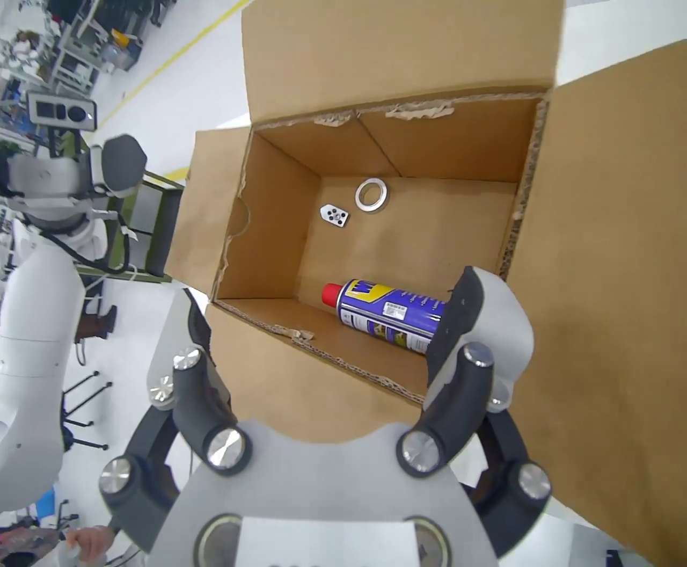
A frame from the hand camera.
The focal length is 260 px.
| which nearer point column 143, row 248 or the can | the can |
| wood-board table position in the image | not visible |
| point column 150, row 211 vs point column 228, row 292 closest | point column 228, row 292 |
